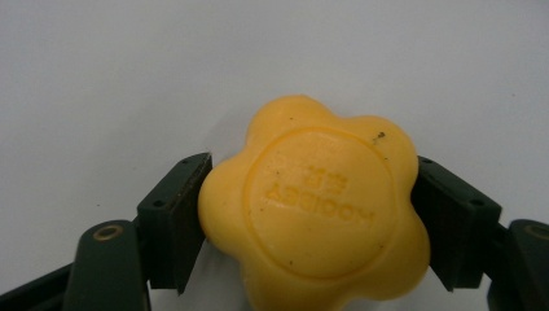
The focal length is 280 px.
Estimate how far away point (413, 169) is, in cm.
7.0
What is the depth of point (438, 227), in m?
0.074
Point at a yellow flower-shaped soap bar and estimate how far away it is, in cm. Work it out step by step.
Pixel: (311, 207)
Opposite edges: (202, 219), (410, 189)
Apparent size = √((410 - 202)² + (219 - 189)²) = 210 px
Actual size ≈ 5.1 cm
Distance = focal length · actual size / apparent size = 280 · 5.1 / 210 = 6.8 cm
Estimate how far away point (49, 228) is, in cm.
10.3
